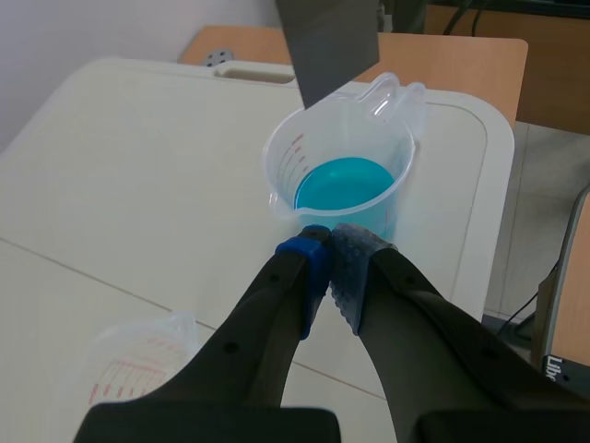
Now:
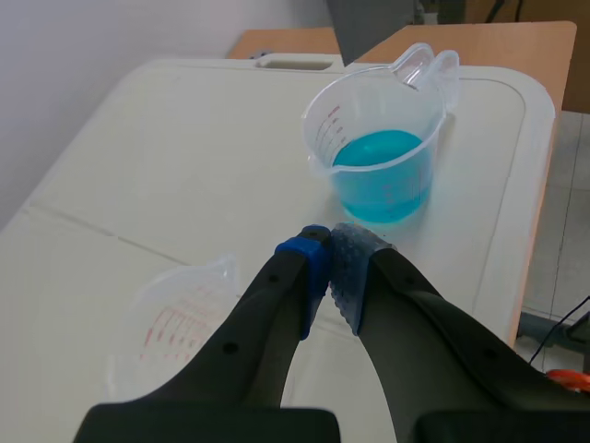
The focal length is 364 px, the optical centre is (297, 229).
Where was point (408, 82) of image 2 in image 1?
[376, 113]
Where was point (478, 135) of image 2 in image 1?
[443, 163]
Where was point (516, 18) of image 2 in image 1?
[473, 32]
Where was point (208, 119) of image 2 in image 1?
[162, 131]
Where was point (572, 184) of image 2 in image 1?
[519, 188]
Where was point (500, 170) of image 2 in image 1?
[464, 202]
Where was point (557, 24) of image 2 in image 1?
[509, 42]
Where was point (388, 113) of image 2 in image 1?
[354, 142]
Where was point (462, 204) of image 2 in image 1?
[427, 237]
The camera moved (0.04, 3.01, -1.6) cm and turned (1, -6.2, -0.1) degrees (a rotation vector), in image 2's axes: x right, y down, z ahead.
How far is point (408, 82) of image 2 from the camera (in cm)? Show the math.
Match in image 1: (376, 113)
Lens distortion: small
Corrected for the turn = (376, 113) rotated by (-1, 6.2, 0.1) degrees = (418, 117)
Shift in y = 117 − 82 = 35 px
Pixels from centre = 117 − 229 = -112 px
Depth = (focal length × move down − pixels from centre × move ahead) ÷ shift = (364 × 3.01 − (-112) × (-1.6)) ÷ 35 = (1095.64 − 179.2) ÷ 35 = 916.44 ÷ 35 = 26.2 cm
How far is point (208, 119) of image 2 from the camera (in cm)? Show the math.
Match in image 1: (162, 131)
Lens distortion: small
Corrected for the turn = (162, 131) rotated by (-1, 6.2, 0.1) degrees = (206, 141)
Shift in y = 141 − 119 = 22 px
Pixels from centre = 141 − 229 = -88 px
Depth = (focal length × move down − pixels from centre × move ahead) ÷ shift = (364 × 3.01 − (-88) × (-1.6)) ÷ 22 = (1095.64 − 140.8) ÷ 22 = 954.84 ÷ 22 = 43.4 cm
